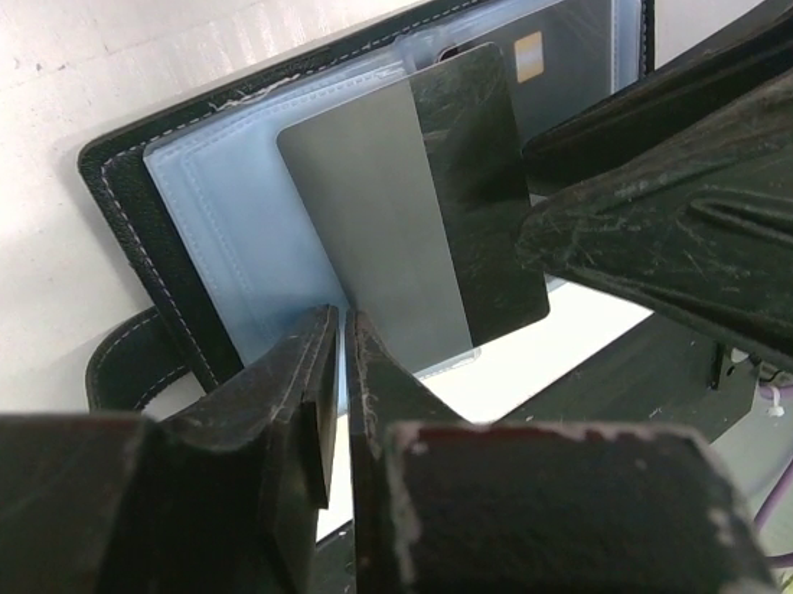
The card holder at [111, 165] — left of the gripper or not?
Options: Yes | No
Yes
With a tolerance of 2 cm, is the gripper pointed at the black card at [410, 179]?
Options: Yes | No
No
